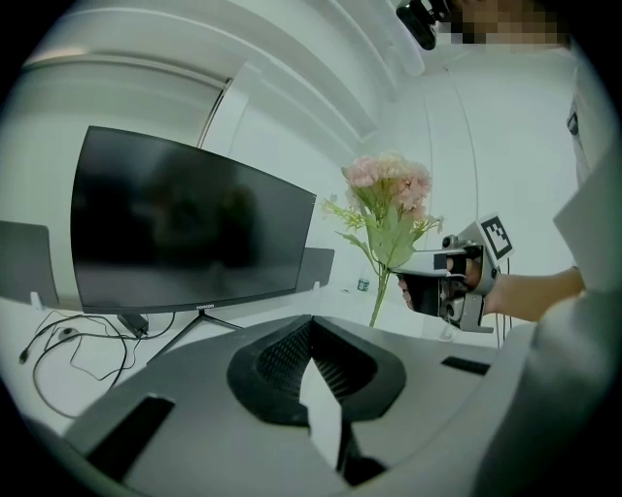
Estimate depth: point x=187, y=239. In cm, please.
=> 24.6
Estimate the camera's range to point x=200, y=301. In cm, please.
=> 29.2
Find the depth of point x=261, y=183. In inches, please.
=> 13.3
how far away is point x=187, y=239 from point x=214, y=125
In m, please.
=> 0.421
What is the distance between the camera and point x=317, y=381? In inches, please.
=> 10.6
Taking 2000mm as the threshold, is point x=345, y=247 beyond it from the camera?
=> No
